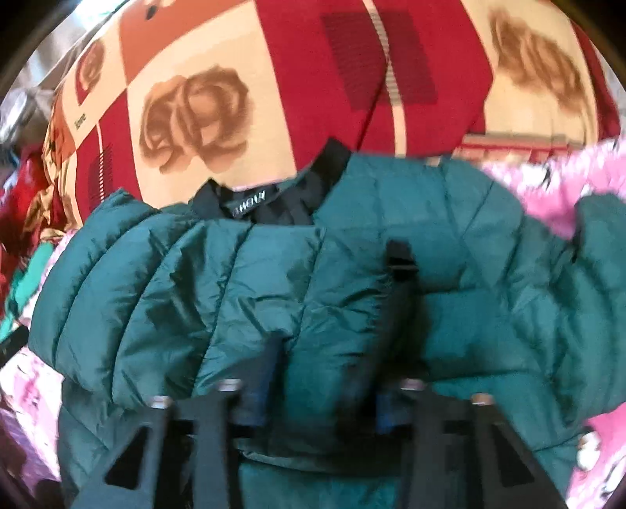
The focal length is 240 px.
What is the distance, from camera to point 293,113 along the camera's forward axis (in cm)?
22.0

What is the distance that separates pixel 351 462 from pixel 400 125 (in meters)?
0.28

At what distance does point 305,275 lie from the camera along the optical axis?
0.12 meters

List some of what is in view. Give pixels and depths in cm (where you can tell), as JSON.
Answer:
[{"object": "jacket", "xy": [196, 282]}, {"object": "label", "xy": [250, 206], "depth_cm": 20.1}]

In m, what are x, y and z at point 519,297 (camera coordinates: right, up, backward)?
(0.115, -0.011, -0.100)

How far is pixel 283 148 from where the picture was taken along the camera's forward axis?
0.24 metres

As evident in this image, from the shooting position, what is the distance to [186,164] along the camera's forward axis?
0.27 meters

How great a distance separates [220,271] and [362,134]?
20.0 centimetres

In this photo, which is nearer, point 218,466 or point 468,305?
point 218,466

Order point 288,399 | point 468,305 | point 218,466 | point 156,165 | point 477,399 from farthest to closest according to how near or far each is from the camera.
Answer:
point 156,165 > point 468,305 > point 288,399 > point 477,399 > point 218,466

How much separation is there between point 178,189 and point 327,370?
31.5 cm

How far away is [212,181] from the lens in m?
0.24

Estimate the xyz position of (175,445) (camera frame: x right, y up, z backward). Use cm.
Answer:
(-4.4, -5.3, -5.3)

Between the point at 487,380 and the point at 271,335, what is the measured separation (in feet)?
0.36

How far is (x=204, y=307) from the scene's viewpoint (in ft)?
0.40

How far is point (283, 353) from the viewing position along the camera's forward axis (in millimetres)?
103

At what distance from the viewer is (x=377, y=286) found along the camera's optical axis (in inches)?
4.64

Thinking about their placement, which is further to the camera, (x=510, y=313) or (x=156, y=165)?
(x=156, y=165)
